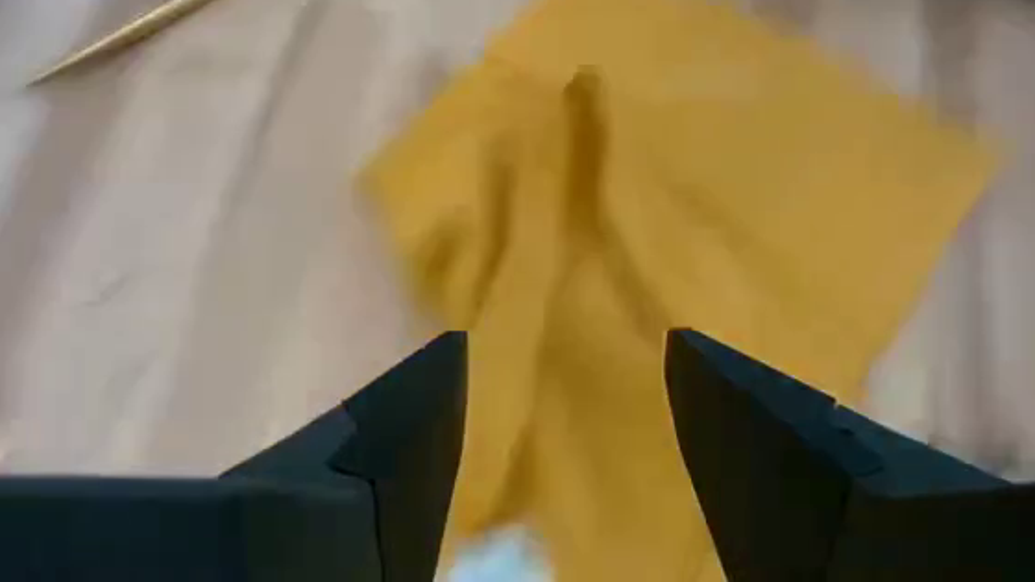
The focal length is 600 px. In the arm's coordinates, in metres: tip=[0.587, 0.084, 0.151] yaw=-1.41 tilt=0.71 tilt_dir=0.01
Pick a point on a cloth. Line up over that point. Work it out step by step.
Cloth: pixel (655, 176)
Where the gripper would land: (503, 421)
Gap right in the picture ≈ 0.067 m
Gap up in the picture ≈ 0.107 m
Picture right, in the arm's axes = (cos(yaw), sin(yaw)) = (cos(-1.41), sin(-1.41)) = (0.160, -0.987)
Picture up, in the arm's axes = (-sin(yaw), cos(yaw)) = (0.987, 0.160)
Move = gap right × picture right + gap up × picture up = 0.067 × (0.160, -0.987) + 0.107 × (0.987, 0.160) = (0.116, -0.049) m
Target = tip + move = (0.587, 0.084) + (0.116, -0.049) = (0.703, 0.035) m
Distance to move = √(0.116² + (-0.049)²) = 0.126 m
Lined up before the move (within 0.02 m)? 0.126 ≥ 0.02, so no
